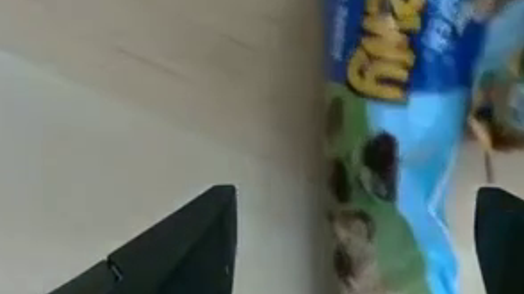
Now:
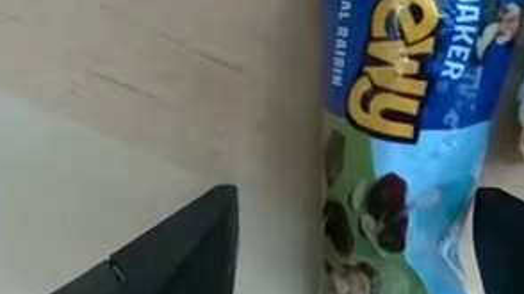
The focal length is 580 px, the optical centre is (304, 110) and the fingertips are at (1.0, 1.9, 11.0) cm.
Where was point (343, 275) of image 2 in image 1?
[342, 222]
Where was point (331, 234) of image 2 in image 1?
[332, 185]
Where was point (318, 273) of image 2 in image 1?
[320, 221]
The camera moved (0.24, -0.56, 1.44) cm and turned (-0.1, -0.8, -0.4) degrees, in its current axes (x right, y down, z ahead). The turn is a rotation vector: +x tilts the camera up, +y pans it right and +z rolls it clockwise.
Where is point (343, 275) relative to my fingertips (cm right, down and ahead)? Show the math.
Same point in image 1: (342, 222)
Lens distortion: small
Corrected for the turn = (342, 222) rotated by (0.1, 0.8, 0.4) degrees = (349, 221)
Shift in y = 221 - 275 = -54 px
Pixels from centre = 221 - 110 = 111 px
Depth = (focal length * move down - pixels from centre * move ahead) / shift = (580 * (-0.56) - 111 * 1.44) / (-54) = (-324.8 - 159.84) / (-54) = -484.64 / (-54) = 9.0 cm
Right of the camera = (x - centre x) * depth / focal length = (343 - 304) * 9.0 / 580 = 0.6 cm
Down from the camera = (y - centre y) * depth / focal length = (275 - 110) * 9.0 / 580 = 2.6 cm
Offset = (right, down, depth) - fingertips = (0.6, 2.6, 9.0) - (1.0, 1.9, 11.0) = (-0.4, 0.7, -2.0) cm
Between the fingers? yes
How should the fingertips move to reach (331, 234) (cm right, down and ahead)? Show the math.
Same point in image 1: (332, 185)
Lens distortion: small
Corrected for the turn = (332, 185) rotated by (0.1, 0.8, 0.4) degrees = (340, 184)
Shift in y = 184 - 234 = -50 px
Pixels from centre = 184 - 110 = 74 px
Depth = (focal length * move down - pixels from centre * move ahead) / shift = (580 * (-0.56) - 74 * 1.44) / (-50) = (-324.8 - 106.56) / (-50) = -431.36 / (-50) = 8.6 cm
Right of the camera = (x - centre x) * depth / focal length = (331 - 304) * 8.6 / 580 = 0.4 cm
Down from the camera = (y - centre y) * depth / focal length = (234 - 110) * 8.6 / 580 = 1.8 cm
Offset = (right, down, depth) - fingertips = (0.4, 1.8, 8.6) - (1.0, 1.9, 11.0) = (-0.6, -0.1, -2.4) cm
Between the fingers? yes
